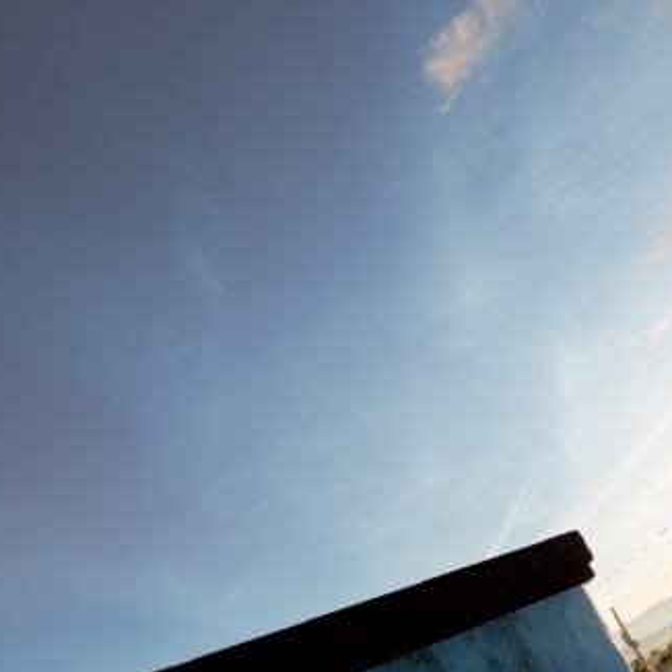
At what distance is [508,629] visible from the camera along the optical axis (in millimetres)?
2936

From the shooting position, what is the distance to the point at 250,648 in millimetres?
2528

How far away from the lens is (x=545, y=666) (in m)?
2.85

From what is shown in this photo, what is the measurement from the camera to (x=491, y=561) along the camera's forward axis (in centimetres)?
307

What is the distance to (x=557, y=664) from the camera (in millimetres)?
2874

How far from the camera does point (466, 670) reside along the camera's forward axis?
2752 mm
